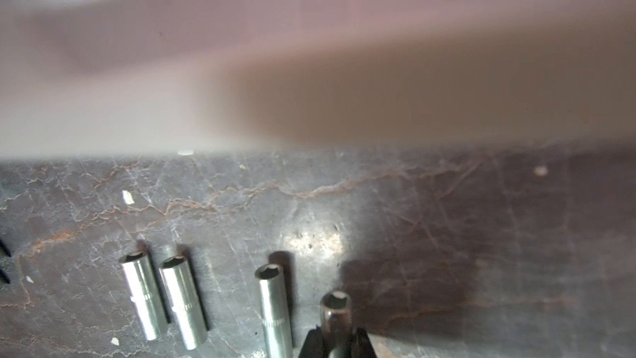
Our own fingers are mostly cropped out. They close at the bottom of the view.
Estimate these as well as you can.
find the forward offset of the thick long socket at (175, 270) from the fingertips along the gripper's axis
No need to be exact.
3 cm
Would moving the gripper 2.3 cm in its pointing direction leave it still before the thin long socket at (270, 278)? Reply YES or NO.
NO
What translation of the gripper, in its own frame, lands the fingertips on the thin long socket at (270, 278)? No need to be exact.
left: 3 cm / up: 2 cm / forward: 1 cm
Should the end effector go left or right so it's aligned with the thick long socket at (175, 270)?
left
